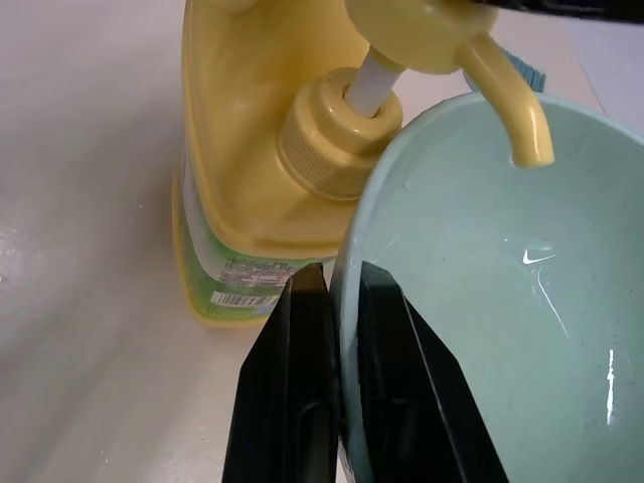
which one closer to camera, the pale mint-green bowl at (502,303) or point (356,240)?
Point (356,240).
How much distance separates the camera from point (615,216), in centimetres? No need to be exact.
13 cm.
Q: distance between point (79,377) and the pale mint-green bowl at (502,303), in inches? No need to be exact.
7 in.
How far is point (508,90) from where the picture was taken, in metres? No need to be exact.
0.07 m.
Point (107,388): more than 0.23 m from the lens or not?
No.
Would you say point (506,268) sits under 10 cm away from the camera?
No.
